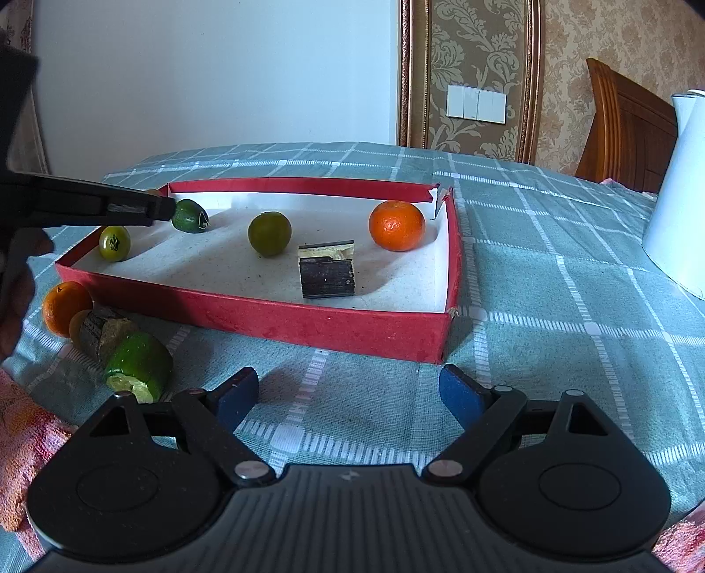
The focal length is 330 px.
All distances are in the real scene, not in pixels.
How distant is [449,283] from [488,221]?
0.169 metres

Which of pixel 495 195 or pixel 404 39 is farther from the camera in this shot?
pixel 404 39

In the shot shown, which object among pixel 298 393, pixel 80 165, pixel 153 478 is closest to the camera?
pixel 153 478

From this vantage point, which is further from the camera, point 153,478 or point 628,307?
point 628,307

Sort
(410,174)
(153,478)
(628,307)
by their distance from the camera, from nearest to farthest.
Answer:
(153,478) < (628,307) < (410,174)

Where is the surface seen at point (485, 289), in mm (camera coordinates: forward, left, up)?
(224, -98, 4)

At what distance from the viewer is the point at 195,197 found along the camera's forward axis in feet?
1.122

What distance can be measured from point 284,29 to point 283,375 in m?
0.906

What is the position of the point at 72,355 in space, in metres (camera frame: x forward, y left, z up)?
(0.165, 0.192, -0.042)

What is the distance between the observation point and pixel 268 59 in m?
0.707

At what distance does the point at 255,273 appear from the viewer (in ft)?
0.786

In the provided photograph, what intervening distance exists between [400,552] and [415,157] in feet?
1.865

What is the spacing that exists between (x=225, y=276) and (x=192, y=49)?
0.871 meters

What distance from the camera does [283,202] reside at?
32.7cm

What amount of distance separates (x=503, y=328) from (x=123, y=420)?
20.1 cm

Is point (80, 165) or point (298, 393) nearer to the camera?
point (298, 393)

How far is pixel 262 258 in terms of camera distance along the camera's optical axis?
0.256 metres

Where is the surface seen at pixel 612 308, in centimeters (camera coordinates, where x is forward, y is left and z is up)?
(20.4, -21.3, -1.1)

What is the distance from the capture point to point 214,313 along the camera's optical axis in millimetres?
176

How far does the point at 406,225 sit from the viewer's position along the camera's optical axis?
0.242 metres

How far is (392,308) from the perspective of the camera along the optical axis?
8.06 inches

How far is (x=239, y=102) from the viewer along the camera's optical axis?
30.39 inches

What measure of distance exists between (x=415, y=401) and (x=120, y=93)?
1.145 m
